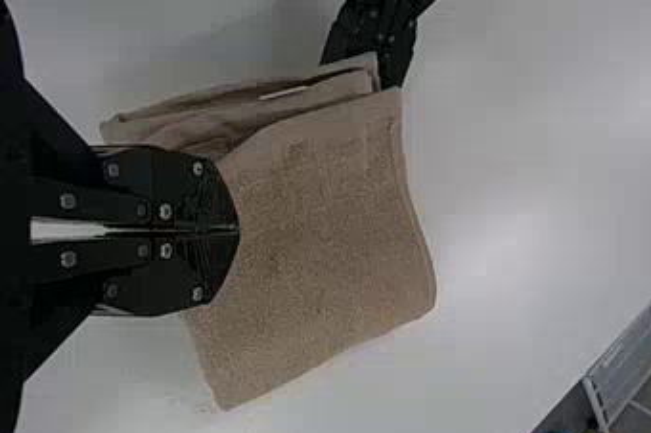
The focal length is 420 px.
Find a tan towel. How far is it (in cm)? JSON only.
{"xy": [330, 282], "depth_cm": 28.2}
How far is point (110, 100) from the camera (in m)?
0.245
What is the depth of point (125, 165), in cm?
13.8
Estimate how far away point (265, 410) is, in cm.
32.2
